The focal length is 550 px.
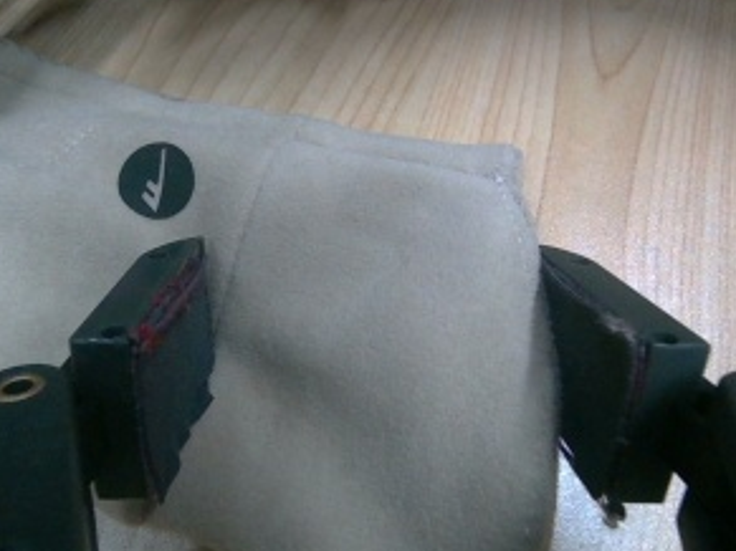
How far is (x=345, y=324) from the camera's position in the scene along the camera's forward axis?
0.093 m

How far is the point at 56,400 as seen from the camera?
60mm

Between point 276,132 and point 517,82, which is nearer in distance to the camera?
point 276,132

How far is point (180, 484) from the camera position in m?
0.083

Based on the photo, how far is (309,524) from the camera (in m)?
0.082

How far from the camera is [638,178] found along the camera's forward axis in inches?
5.45

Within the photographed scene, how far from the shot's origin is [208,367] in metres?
0.090

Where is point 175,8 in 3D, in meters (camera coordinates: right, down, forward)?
(-0.058, -0.081, 0.159)

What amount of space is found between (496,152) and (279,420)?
0.082 meters

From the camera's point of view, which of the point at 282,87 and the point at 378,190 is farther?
the point at 282,87

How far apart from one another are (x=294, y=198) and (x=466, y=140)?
0.187 ft

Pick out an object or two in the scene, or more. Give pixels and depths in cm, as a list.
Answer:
- small dark round badge (158, 183): 10.9 cm

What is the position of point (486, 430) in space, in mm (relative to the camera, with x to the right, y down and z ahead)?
(18, 23, 85)

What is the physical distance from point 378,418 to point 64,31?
0.479ft

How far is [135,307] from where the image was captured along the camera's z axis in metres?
0.072

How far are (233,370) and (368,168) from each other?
46mm

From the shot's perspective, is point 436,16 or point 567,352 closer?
point 567,352

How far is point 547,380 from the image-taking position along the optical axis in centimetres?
9.0
